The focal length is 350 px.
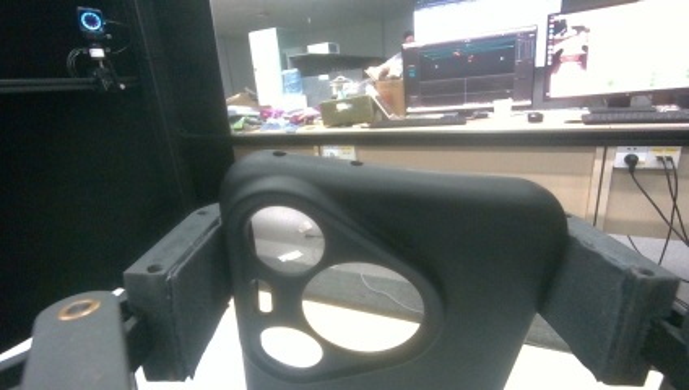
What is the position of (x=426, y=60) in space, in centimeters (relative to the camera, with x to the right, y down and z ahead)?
(41.3, -68.1, 178.1)

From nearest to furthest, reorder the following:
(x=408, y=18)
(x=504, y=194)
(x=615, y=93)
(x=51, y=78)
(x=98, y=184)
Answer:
(x=504, y=194), (x=51, y=78), (x=98, y=184), (x=615, y=93), (x=408, y=18)

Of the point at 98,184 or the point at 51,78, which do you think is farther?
the point at 98,184

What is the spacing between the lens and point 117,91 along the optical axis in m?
1.339

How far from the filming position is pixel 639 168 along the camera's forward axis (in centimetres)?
123.8

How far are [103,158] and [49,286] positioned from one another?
47.6 cm

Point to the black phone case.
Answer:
[390,285]

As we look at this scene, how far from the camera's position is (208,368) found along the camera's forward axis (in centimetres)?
41.2

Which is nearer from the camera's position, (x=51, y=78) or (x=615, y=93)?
(x=51, y=78)

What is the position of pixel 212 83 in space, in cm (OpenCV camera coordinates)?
(-51.5, -43.5, 136.8)

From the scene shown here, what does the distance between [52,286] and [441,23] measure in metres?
2.033

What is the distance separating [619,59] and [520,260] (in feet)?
6.230

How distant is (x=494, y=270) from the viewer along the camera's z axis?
0.080m

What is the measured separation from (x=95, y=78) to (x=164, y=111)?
0.249 m

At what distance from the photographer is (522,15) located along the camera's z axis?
5.422 ft

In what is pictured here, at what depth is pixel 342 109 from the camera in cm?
178.7

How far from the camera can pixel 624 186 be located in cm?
127.6

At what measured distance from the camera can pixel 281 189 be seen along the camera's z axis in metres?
0.078
